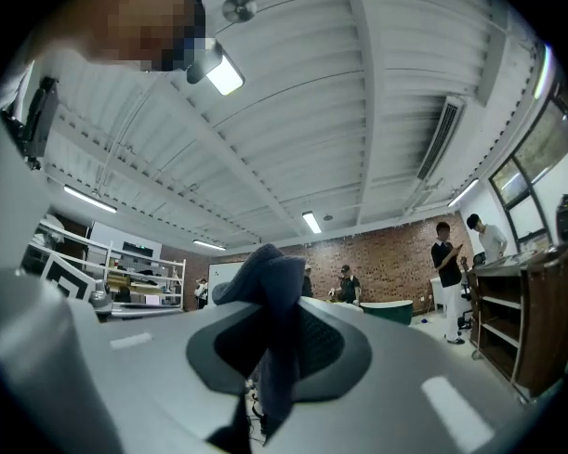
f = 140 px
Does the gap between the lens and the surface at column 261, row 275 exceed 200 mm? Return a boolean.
false
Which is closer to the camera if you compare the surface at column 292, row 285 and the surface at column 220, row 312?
surface at column 220, row 312
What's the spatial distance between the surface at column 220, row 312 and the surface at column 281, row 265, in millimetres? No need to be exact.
47
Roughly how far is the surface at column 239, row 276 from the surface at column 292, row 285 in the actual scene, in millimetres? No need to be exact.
37
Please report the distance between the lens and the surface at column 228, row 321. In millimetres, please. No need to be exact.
63
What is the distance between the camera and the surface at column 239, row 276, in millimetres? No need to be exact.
93
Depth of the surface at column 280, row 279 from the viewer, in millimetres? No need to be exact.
91
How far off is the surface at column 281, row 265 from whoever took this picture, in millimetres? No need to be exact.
92
